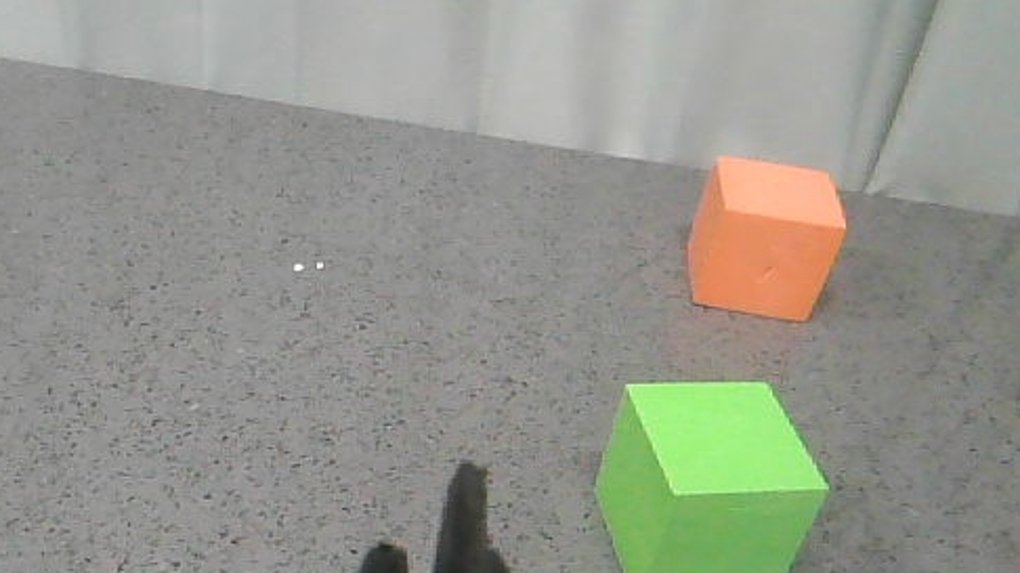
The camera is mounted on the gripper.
Prompt: Teleop here, how wide is the orange cube @ 767,234 so I can set the jaws?
Response: About 0.080m.

Prompt: Ranking the green cube @ 710,487 and the orange cube @ 767,234 by distance from the camera, which comes out farther?
Response: The orange cube.

